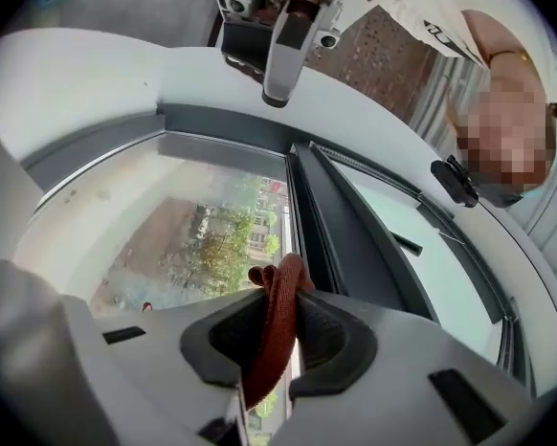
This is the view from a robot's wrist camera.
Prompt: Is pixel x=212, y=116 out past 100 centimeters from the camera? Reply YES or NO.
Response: NO.

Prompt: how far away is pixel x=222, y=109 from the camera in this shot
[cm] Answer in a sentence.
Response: Pixel x=222, y=109 has a depth from the camera of 45.5 centimeters.

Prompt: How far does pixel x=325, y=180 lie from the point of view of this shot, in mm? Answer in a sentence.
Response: Pixel x=325, y=180 appears at a camera distance of 272 millimeters.

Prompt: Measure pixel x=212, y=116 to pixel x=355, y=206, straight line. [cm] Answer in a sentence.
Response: Measured in 3D, the distance from pixel x=212, y=116 to pixel x=355, y=206 is 61.1 centimeters.

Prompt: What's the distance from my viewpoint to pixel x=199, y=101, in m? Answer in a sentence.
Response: Pixel x=199, y=101 appears at a camera distance of 0.440 meters.

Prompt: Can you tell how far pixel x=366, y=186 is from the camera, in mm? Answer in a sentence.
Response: From where the picture was taken, pixel x=366, y=186 is about 598 millimeters away.

